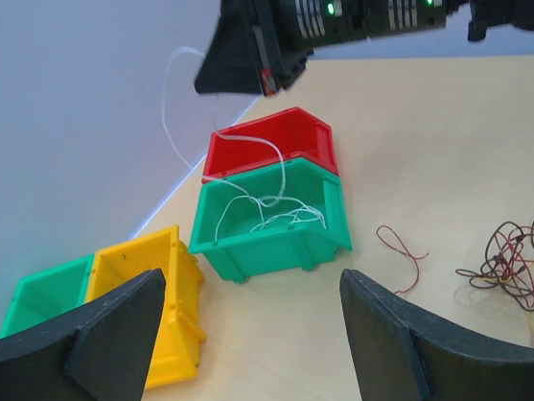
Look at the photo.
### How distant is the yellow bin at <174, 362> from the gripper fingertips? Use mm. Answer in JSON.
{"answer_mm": 278}

